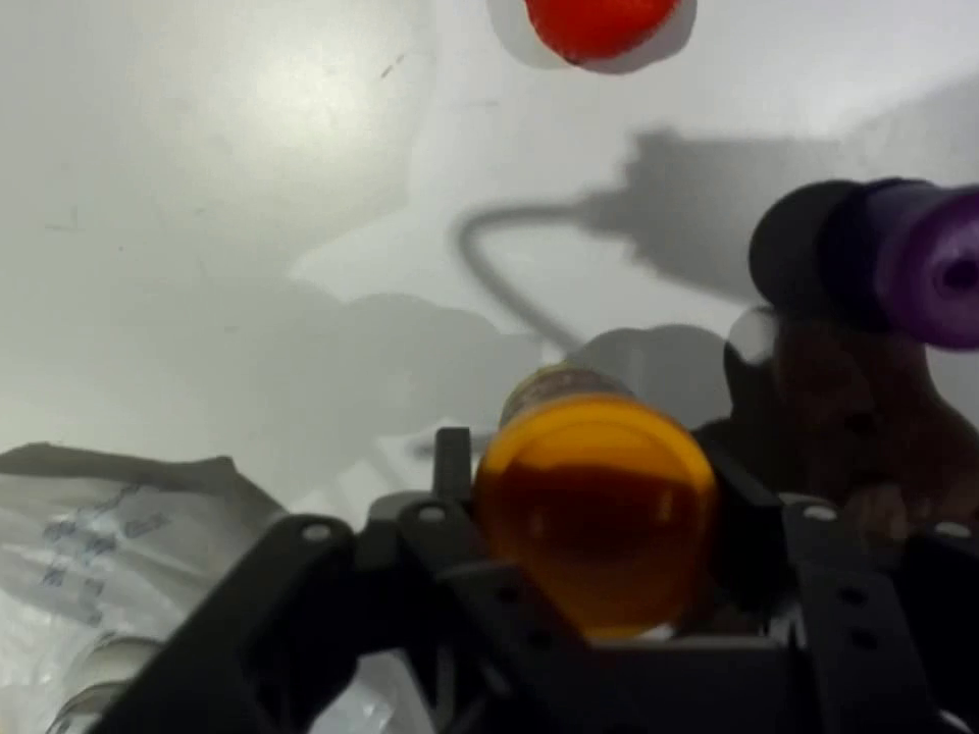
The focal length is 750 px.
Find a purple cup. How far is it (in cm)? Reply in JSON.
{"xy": [946, 261], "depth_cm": 20.0}
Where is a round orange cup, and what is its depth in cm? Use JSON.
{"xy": [593, 487], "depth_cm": 15.1}
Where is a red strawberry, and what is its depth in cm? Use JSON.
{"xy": [587, 29], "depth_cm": 20.8}
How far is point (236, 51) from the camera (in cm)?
25.6
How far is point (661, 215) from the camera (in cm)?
25.9
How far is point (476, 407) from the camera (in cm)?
28.8
